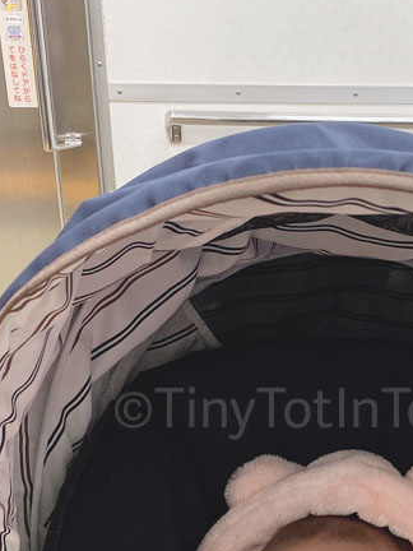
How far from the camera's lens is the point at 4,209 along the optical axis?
2.24 metres

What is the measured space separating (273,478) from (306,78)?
3.72ft

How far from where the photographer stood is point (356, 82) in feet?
6.50

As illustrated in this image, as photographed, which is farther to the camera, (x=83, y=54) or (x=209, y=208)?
(x=83, y=54)

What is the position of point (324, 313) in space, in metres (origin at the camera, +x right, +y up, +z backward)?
(0.15, -0.05, -1.16)

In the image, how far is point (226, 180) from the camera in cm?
70

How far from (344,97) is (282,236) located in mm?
1032

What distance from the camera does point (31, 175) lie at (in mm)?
2212

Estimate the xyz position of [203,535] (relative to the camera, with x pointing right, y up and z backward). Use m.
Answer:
(-0.01, -0.31, -1.09)

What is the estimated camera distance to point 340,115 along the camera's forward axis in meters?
1.99

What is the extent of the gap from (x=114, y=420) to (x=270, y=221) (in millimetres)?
290

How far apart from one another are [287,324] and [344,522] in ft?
0.89

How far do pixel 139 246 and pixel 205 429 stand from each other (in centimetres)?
34

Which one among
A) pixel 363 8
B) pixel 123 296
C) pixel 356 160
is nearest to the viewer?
pixel 356 160

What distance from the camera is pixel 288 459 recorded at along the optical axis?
111 centimetres

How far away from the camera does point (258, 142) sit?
81cm

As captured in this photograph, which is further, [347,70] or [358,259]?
[347,70]

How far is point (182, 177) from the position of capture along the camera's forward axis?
71cm

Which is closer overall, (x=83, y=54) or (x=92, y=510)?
(x=92, y=510)

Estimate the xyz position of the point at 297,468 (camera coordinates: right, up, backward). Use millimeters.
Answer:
(109, -233, -1083)

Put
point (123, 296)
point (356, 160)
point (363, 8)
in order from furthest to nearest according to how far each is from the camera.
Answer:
point (363, 8), point (123, 296), point (356, 160)

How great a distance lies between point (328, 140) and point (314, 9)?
1.26 meters

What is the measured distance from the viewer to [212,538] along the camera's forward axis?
1043 millimetres
